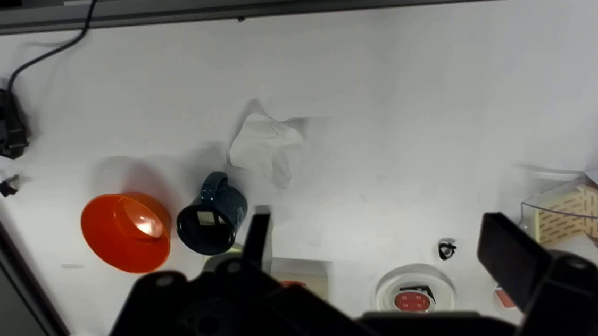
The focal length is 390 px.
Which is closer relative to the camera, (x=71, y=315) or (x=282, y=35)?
(x=282, y=35)

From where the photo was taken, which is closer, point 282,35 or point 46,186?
point 282,35

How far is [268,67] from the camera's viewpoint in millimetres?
617

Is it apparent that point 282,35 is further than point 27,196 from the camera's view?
No

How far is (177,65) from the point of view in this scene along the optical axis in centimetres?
64.3

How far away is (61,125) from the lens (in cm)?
73.0

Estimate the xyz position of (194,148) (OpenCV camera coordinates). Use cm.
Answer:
(-18.7, -3.5, 70.1)

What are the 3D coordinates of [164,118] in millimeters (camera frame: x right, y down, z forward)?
(-234, -87, 686)

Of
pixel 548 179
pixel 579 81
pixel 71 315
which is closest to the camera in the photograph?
pixel 579 81

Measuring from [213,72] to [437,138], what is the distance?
374mm

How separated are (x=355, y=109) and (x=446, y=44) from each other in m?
0.159

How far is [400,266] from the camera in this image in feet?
2.390

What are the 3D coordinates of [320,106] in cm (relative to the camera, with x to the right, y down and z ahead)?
(3.5, -9.9, 62.8)

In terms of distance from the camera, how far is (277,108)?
642 millimetres

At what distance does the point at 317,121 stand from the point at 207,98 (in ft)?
0.621

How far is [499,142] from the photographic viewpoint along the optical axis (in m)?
0.601

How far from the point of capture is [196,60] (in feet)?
2.079

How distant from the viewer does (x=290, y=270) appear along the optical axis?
77.8 centimetres

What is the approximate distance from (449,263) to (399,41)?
0.405 m

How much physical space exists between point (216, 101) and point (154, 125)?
0.128m

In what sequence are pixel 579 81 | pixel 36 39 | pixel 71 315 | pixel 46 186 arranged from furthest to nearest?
pixel 71 315
pixel 46 186
pixel 36 39
pixel 579 81

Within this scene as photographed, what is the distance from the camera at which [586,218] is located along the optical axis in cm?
59.4

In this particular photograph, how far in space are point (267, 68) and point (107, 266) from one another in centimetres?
58.0
